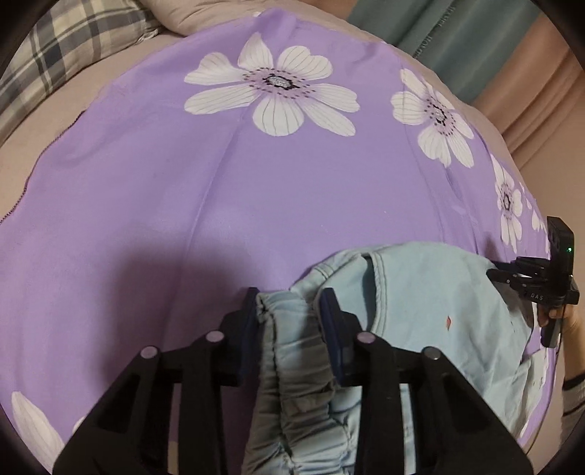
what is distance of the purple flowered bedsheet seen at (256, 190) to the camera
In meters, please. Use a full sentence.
The purple flowered bedsheet seen at (256, 190) is at a depth of 0.155 m.
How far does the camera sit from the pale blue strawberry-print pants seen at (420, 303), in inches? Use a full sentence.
Relative to the camera, the pale blue strawberry-print pants seen at (420, 303) sits at a depth of 5.5 in.
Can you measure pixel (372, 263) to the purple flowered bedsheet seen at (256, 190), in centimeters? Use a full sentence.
Pixel (372, 263) and the purple flowered bedsheet seen at (256, 190) are 9.4 cm apart.
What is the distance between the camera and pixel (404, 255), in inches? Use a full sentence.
From the viewpoint of this photo, pixel (404, 255) is 5.8 in away.
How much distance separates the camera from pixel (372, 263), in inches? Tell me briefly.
The distance between the lens and pixel (372, 263) is 5.4 in.
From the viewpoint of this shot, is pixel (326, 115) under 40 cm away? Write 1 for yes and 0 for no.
1
